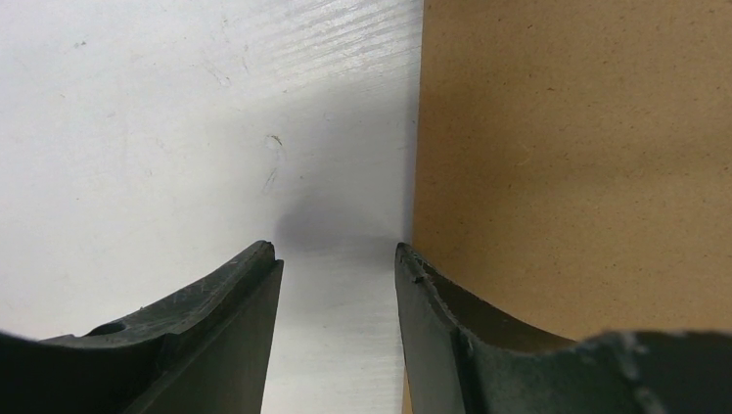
Looking at this photo, what's the depth of pixel <502, 195>? Roughly is fine. about 0.13 m
is pixel <541, 59> closer than 0.073 m to the camera no
is pixel <125, 127> more distant from the lens than pixel <635, 31> yes
In three-dimensional space, how far apart are pixel <635, 31> and pixel <40, 209>? Roughly is fine. about 0.22 m
